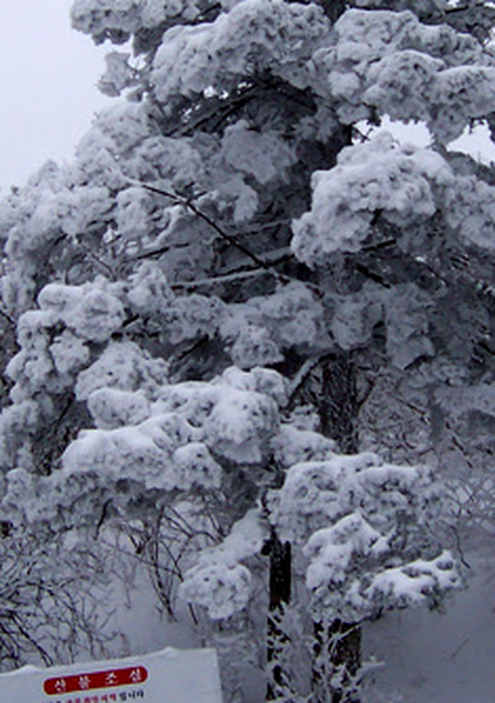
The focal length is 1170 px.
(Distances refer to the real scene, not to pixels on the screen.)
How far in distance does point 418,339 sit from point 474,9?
112 inches

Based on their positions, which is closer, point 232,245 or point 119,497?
point 119,497

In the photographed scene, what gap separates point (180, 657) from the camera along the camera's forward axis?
6.70 metres

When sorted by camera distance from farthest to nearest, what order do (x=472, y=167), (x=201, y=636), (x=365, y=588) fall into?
(x=201, y=636) → (x=472, y=167) → (x=365, y=588)

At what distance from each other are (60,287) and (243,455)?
1835 mm

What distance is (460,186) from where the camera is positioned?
25.4 ft

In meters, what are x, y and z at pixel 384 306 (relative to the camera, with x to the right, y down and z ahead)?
(1.04, -0.35, 8.85)

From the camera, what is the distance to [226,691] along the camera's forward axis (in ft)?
34.6

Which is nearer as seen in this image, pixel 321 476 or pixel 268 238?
pixel 321 476

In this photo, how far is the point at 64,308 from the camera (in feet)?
26.7

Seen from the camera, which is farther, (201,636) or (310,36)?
(201,636)

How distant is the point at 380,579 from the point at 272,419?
129 cm

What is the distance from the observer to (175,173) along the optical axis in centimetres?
867

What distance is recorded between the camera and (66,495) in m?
7.75

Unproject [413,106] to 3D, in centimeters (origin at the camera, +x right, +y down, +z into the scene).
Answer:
(114, -168, 783)

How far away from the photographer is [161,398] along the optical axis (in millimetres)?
7666

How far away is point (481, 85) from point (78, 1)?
10.4ft

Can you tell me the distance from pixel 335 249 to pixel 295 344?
114cm

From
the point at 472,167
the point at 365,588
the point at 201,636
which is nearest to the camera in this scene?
the point at 365,588

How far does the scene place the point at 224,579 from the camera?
759cm

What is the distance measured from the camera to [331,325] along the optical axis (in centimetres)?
888

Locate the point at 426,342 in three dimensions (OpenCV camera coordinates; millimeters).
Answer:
(1346, -74, 8743)

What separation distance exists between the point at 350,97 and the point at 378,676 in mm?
5831
